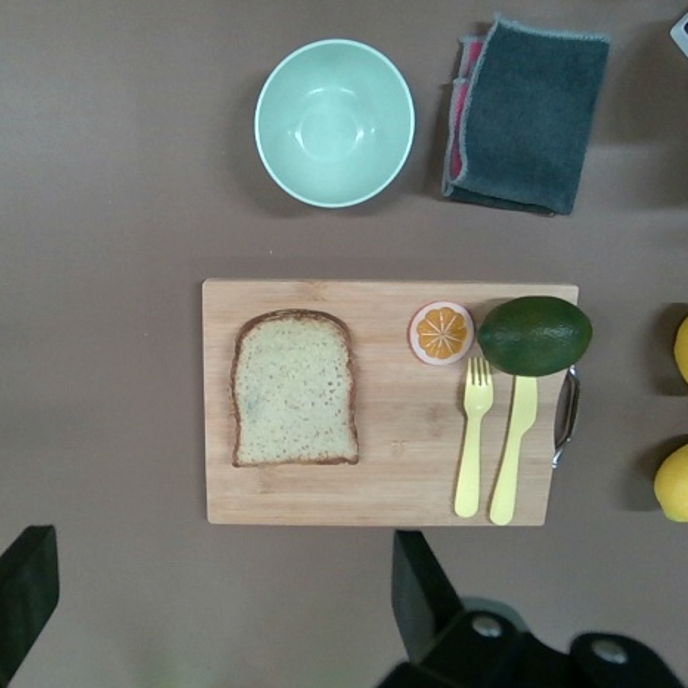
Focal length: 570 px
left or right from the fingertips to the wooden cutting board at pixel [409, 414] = Right.
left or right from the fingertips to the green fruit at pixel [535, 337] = Right.
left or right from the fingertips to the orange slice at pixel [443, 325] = Right.
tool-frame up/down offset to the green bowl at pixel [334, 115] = Up 20.4 centimetres.
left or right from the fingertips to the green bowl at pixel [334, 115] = Right.
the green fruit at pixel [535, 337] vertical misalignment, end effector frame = Up 2.6 centimetres.
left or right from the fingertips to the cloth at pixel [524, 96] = Right.
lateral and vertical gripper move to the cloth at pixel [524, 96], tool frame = Right 22.1 centimetres, then up 21.8 centimetres.
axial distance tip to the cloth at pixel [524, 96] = 31.9 centimetres.
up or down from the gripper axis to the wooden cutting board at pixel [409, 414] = Down.
